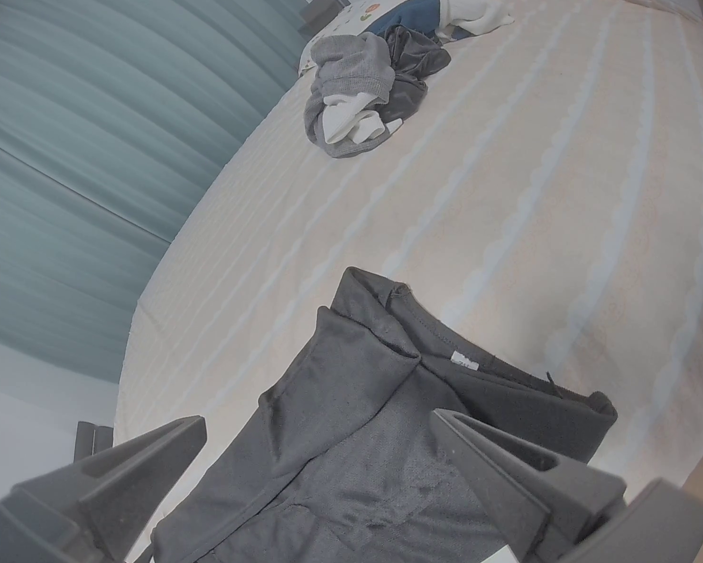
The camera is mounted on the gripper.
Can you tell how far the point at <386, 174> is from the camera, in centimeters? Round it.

It's 30 cm away.

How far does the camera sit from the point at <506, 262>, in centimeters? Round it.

The depth is 18 cm.

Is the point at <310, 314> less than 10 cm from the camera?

No.

